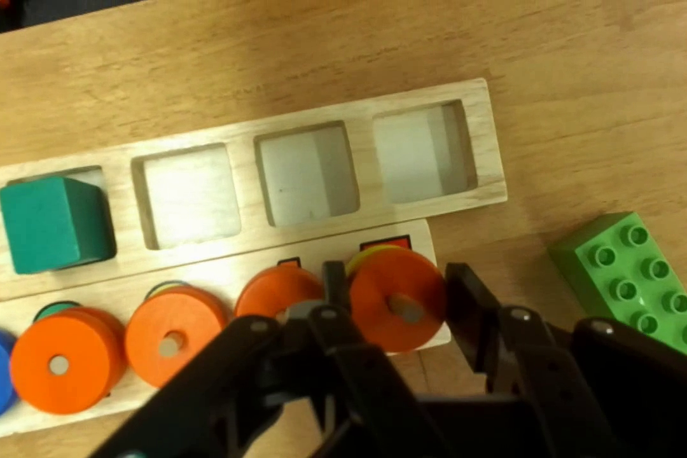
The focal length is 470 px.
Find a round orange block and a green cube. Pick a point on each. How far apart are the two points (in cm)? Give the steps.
Round orange block: pixel (381, 295), depth ≈ 16.6 cm
Green cube: pixel (53, 223), depth ≈ 16.5 cm
Difference in the image plane ≈ 11.8 cm
Depth difference = 16.6 − 16.5 = 0.1 cm
Total distance = √(difference in the image plane² + depth difference²) = √(11.8² + 0.1²) = 11.8 cm
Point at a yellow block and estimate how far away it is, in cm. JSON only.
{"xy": [359, 257], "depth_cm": 17.7}
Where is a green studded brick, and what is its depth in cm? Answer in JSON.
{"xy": [635, 287], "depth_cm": 18.3}
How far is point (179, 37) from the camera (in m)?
0.205
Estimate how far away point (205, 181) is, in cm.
19.6
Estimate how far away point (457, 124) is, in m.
0.197
